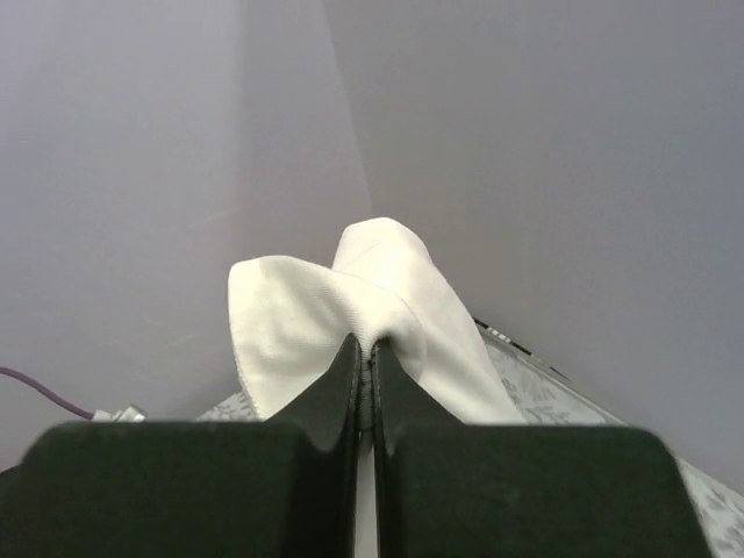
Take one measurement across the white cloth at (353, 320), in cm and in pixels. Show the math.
True size ~ 9.5 cm
Edge pixels: (230, 320), (471, 320)
Size in the image = 471 - 230 = 241 px
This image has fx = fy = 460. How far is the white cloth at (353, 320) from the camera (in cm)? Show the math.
Depth = focal length * true size / size in the image = 460 * 9.5 / 241 = 18.1 cm
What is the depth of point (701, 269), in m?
0.492
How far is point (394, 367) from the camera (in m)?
0.109
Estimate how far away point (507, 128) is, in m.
0.613
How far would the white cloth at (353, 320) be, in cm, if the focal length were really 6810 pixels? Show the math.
Depth = focal length * true size / size in the image = 6810 * 9.5 / 241 = 268.4 cm
